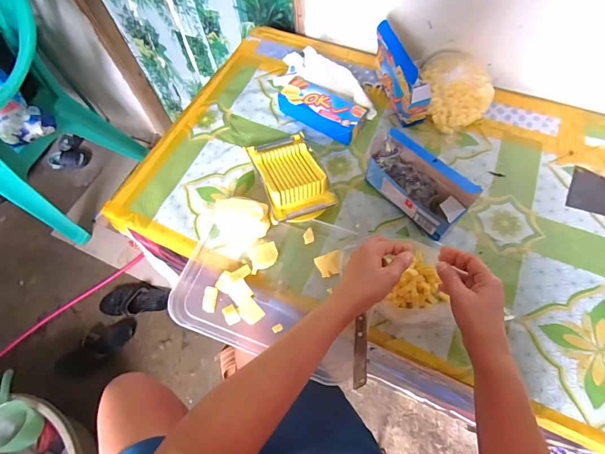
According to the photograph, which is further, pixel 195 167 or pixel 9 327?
pixel 9 327

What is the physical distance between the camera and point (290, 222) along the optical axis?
57.5cm

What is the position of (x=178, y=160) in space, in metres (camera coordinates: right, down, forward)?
(-0.255, -0.136, 0.669)

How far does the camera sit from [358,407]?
3.624 feet

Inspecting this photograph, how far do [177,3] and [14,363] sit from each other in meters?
1.38

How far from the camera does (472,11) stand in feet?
2.06

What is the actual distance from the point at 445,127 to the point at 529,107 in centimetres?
20.6

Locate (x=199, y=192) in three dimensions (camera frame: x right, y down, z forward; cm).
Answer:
(-19.6, -6.6, 62.1)

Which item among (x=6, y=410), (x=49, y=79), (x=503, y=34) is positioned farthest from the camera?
(x=49, y=79)

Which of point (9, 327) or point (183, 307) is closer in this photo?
point (183, 307)

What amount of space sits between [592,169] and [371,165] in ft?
1.36

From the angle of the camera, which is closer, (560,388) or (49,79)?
(560,388)

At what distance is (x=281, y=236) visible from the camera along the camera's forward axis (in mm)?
587

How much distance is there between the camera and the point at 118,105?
161.3 cm

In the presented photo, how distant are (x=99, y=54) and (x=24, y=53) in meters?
0.30

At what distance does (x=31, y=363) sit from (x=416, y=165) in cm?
152.1

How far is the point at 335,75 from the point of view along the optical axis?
0.70 meters

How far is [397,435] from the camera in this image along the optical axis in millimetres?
1075

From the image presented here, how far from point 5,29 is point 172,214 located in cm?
111.7

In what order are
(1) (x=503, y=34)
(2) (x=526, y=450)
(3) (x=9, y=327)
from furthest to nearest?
(3) (x=9, y=327)
(1) (x=503, y=34)
(2) (x=526, y=450)

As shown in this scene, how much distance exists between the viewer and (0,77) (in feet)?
3.25

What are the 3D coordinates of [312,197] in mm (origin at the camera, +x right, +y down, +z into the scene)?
(19, -52, 581)

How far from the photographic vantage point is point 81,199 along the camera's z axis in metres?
1.52
